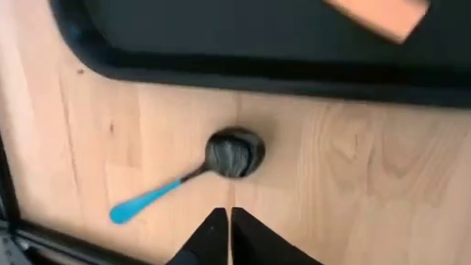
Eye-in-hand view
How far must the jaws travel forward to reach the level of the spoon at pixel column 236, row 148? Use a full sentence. The axial distance from the jaws to the spoon at pixel column 236, row 148 is 4.7 in.
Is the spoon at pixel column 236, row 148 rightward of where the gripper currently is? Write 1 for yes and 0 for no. 1
